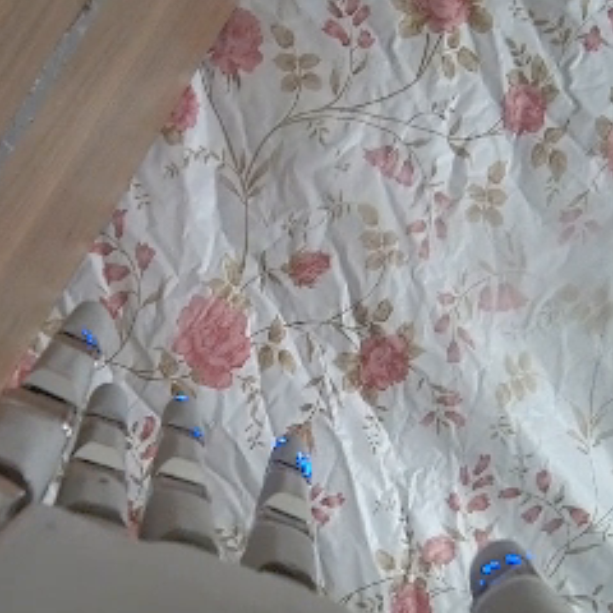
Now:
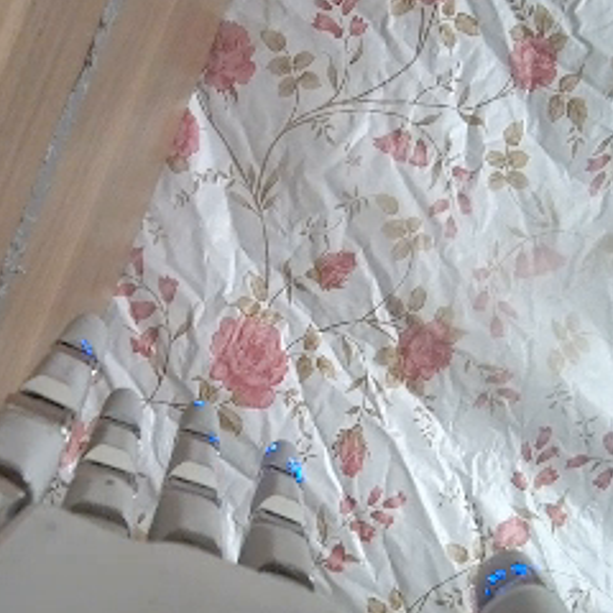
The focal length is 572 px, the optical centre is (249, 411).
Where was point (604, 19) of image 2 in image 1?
[594, 80]
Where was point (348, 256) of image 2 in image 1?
[324, 258]
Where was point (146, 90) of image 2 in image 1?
[148, 53]
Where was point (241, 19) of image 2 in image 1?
[254, 8]
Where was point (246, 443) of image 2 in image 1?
[200, 421]
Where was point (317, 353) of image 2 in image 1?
[281, 346]
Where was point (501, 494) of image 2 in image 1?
[435, 511]
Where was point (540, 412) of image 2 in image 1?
[481, 440]
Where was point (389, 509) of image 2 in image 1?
[326, 507]
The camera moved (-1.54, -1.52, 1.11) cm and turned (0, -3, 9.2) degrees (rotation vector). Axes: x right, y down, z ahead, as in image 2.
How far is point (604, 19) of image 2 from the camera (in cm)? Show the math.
In image 1: (594, 80)
Lens distortion: small, but non-square pixels can throw off triangulation
Depth by eye ≈ 55.0 cm
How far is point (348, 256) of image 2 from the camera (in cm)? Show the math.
In image 1: (324, 258)
Lens distortion: small, but non-square pixels can throw off triangulation
Depth by eye ≈ 55.7 cm
